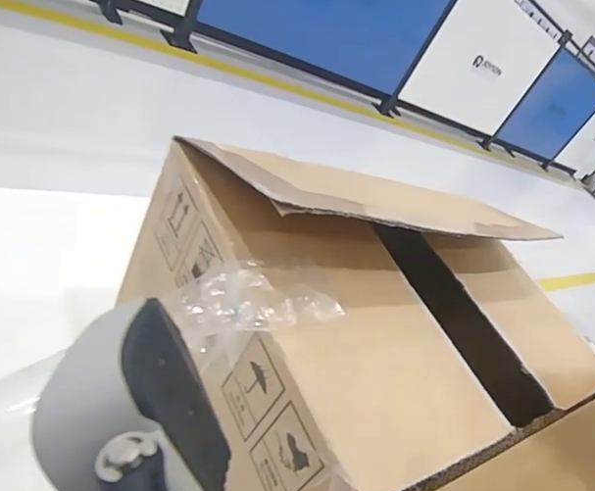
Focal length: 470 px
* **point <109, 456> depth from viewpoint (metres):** 0.08
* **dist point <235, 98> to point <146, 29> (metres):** 0.50
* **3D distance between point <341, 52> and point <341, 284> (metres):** 2.88
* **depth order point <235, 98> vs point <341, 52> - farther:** point <341, 52>
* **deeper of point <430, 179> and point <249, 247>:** point <430, 179>
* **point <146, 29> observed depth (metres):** 2.44
